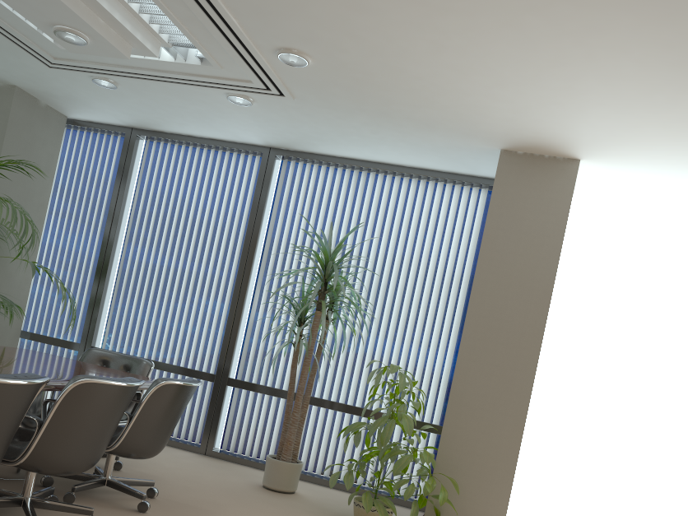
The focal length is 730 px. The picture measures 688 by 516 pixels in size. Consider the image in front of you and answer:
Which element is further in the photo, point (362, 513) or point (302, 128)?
point (302, 128)

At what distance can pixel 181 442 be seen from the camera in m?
6.90

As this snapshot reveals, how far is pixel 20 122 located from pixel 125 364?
111 inches

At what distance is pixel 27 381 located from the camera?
115 inches

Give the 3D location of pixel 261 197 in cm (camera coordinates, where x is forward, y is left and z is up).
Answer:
(712, 80, 57)

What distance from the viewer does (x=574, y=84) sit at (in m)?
4.39

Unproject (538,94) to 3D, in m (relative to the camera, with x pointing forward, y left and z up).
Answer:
(4.64, -1.20, 1.00)

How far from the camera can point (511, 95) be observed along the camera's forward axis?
15.5 ft

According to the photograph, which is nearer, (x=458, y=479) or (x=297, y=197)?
(x=458, y=479)

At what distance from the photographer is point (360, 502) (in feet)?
17.3

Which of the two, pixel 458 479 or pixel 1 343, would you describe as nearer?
pixel 458 479

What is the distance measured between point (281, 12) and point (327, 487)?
4.09 meters

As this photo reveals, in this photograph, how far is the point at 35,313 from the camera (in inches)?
302

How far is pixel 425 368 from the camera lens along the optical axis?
6615mm

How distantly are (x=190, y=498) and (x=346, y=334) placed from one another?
236 cm

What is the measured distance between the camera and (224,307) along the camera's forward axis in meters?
7.16

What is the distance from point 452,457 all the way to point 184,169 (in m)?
4.01

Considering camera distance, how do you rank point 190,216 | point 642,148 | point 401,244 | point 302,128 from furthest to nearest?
point 190,216 → point 401,244 → point 302,128 → point 642,148

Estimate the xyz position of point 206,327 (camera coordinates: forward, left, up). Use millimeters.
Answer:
(7136, 1361, -691)

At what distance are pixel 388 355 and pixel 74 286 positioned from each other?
3421 mm

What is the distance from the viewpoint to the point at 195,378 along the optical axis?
6.98 m

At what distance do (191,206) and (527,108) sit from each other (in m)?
3.78

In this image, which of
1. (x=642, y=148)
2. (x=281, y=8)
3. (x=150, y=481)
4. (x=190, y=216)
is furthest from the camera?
(x=190, y=216)
